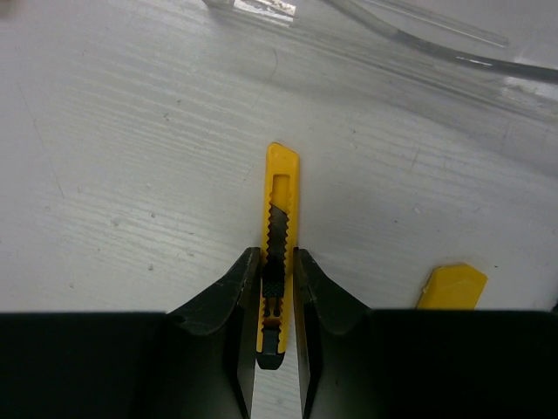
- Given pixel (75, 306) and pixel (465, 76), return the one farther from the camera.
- Pixel (75, 306).
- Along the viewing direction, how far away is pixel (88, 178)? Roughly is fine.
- About 145 millimetres.
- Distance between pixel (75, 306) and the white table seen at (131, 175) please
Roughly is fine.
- About 71 millimetres.
